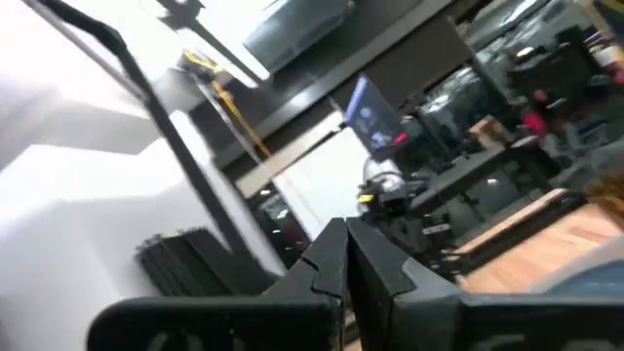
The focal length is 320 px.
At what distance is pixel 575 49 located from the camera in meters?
1.948

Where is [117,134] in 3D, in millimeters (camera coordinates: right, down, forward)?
(-2236, -455, 3485)

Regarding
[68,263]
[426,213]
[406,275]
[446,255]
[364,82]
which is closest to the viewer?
[406,275]

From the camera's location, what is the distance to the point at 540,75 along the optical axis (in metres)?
1.992

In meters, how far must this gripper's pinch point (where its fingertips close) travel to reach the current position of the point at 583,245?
0.634

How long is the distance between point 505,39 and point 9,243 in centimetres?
531.8

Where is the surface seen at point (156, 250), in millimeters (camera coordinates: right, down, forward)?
(-1483, 688, 2874)

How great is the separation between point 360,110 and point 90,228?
279.7 centimetres

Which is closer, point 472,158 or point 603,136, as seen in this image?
point 472,158

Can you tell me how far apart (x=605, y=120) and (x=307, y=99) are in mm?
2972

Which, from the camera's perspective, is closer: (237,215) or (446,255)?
(446,255)

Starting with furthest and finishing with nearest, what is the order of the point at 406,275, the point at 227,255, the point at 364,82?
the point at 227,255 → the point at 364,82 → the point at 406,275

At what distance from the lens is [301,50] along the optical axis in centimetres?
335.8

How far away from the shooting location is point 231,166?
3.955 m

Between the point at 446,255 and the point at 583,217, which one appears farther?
the point at 446,255

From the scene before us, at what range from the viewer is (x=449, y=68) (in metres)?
3.455

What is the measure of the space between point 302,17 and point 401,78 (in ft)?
4.154

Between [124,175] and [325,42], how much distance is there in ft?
8.947

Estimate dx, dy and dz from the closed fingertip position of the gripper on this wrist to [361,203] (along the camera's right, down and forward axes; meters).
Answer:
(0.080, 0.041, 0.561)

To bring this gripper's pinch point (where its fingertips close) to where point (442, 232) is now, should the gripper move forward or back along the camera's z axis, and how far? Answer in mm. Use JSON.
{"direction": "forward", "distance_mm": 495}

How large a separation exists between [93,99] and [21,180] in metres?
0.998

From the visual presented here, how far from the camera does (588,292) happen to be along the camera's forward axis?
40.0 cm

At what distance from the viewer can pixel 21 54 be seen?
7.567 ft

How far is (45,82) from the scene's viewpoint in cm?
255.3

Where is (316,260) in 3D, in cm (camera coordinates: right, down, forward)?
(0.0, 2.0, 7.2)

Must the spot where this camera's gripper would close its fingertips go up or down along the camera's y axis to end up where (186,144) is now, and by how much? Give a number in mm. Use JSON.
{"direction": "up", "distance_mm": 100}

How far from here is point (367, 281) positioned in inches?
2.98
